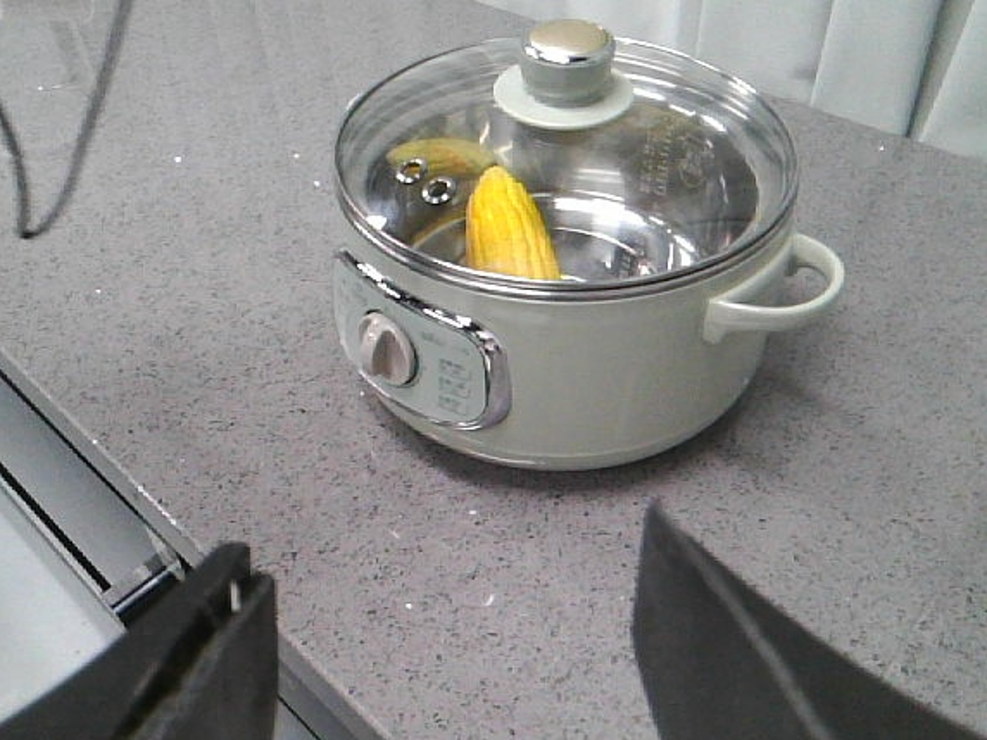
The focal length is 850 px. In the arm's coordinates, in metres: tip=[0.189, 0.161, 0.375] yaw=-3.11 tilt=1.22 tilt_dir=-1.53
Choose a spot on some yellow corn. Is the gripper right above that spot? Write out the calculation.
Yellow corn: pixel (508, 226)
Going straight down, the gripper lands: below the picture
Offset right in the picture ≈ 0.031 m
Offset up in the picture ≈ 0.340 m
Picture right, in the arm's axes = (cos(yaw), sin(yaw)) = (cos(-3.11), sin(-3.11)) = (-1.000, -0.032)
Picture up, in the arm's axes = (-sin(yaw), cos(yaw)) = (0.032, -1.000)
Move = offset right * picture right + offset up * picture up = 0.031 * (-1.000, -0.032) + 0.340 * (0.032, -1.000) = (-0.020, -0.341) m
New position = tip + move = (0.189, 0.161) + (-0.020, -0.341) = (0.169, -0.180) m
Distance to move = sqrt((-0.020)^2 + (-0.341)^2) = 0.342 m
Lined up (within 0.02 m)? 0.342 >= 0.02, so no
